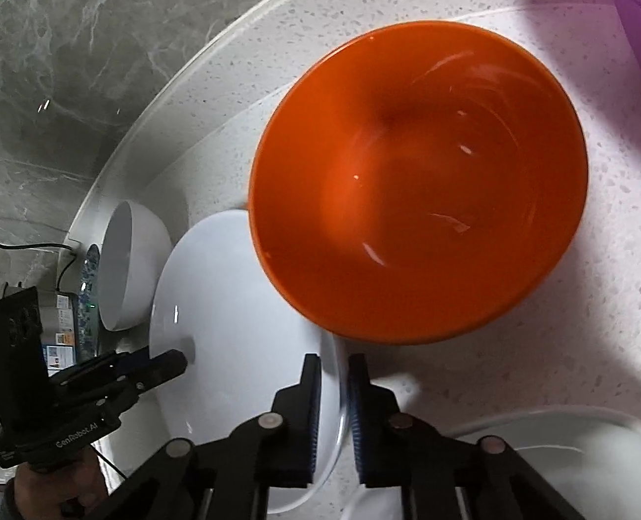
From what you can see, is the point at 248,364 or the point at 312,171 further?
the point at 248,364

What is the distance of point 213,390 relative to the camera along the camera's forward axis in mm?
171

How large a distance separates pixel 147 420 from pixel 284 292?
0.270m

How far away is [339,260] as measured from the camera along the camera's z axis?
0.112 meters

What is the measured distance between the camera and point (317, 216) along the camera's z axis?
118mm

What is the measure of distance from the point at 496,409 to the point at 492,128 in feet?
0.341

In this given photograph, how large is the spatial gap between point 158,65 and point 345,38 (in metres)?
0.124

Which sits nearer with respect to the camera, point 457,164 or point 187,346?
point 457,164

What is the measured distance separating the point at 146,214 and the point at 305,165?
148 millimetres

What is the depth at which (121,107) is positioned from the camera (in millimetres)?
180

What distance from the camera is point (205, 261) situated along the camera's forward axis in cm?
17.8

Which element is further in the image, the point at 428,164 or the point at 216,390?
the point at 216,390

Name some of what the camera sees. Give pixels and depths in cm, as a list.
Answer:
- orange bowl (420,181): 11.1 cm

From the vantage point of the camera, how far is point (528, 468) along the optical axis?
0.047m

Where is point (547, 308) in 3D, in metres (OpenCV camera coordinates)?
(0.080, 0.015, 0.083)

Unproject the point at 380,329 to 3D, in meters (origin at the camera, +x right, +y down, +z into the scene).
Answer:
(0.015, 0.017, 0.072)

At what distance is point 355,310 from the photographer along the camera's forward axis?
3.31 inches

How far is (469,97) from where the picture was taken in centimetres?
9.0
